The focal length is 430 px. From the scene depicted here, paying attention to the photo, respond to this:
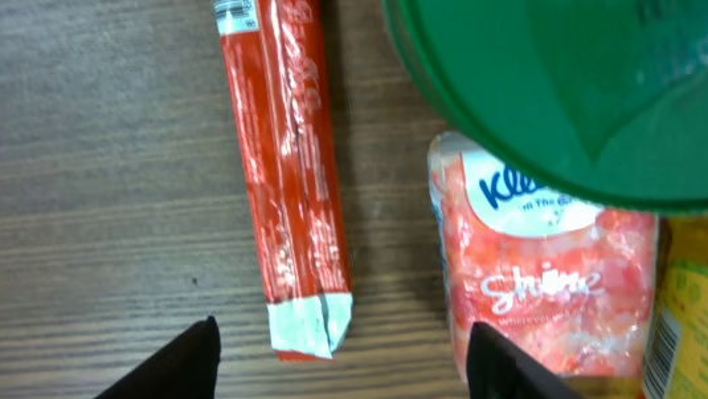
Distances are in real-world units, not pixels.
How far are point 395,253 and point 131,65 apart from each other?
10.5 cm

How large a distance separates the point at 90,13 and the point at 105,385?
145mm

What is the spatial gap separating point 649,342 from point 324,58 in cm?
13.1

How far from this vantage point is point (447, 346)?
0.159m

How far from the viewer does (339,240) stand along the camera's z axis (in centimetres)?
13.4

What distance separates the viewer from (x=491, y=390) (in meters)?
0.081

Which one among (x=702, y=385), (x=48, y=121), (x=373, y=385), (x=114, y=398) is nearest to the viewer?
(x=114, y=398)

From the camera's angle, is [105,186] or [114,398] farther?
[105,186]

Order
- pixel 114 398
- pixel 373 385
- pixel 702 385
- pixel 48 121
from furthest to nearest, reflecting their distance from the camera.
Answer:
pixel 373 385 → pixel 48 121 → pixel 702 385 → pixel 114 398

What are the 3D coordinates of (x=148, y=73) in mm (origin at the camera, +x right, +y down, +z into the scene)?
(-65, -40, 132)

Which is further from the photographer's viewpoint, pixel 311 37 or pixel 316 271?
pixel 316 271

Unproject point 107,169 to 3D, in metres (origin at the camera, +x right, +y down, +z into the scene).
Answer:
(-0.084, -0.010, 0.144)

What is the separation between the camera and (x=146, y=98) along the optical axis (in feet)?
0.443

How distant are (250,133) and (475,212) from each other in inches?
2.60

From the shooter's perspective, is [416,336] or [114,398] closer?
[114,398]

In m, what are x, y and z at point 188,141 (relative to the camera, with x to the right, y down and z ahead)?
(-0.054, -0.019, 0.139)

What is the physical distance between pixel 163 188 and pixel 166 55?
1.75 inches

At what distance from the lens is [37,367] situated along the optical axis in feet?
0.579

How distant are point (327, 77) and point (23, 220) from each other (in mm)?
124

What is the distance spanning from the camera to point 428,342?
159 mm

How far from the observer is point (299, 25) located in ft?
0.374

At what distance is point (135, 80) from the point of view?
0.133m

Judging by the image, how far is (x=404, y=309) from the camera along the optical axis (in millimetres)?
155
